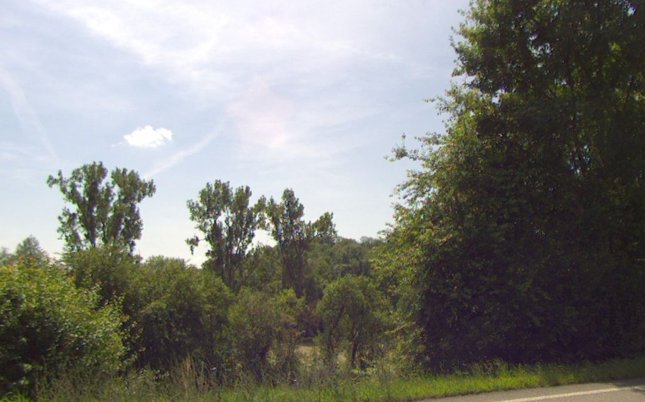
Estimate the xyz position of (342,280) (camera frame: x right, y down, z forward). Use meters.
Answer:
(1.11, 4.18, 33.97)

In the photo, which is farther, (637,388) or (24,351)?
(637,388)

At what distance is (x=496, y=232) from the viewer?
1149cm

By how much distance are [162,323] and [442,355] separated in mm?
20154

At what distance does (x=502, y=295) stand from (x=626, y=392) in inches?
141

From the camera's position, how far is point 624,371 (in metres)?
9.30

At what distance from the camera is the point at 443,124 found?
43.6 ft

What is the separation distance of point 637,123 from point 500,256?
5399 mm

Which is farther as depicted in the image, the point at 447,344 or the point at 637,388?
the point at 447,344

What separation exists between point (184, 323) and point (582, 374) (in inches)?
963

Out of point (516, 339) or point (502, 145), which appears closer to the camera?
point (516, 339)

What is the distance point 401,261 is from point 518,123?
12.3 feet

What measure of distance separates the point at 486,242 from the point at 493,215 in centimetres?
54

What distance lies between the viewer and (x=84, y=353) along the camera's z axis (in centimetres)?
770

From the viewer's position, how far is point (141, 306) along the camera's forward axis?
27.1 m

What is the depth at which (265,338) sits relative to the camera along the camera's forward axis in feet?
102

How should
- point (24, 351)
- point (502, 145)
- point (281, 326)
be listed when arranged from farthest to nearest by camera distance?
1. point (281, 326)
2. point (502, 145)
3. point (24, 351)

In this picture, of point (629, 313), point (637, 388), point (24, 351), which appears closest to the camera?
point (24, 351)

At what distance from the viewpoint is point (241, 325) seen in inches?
1251

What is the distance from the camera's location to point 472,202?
12769mm

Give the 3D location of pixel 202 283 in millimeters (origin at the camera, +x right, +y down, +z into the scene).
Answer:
(-5909, 3908, 30543)

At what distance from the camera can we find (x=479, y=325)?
36.2 ft

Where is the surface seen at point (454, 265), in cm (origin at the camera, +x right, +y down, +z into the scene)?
(240, 114, 1136)
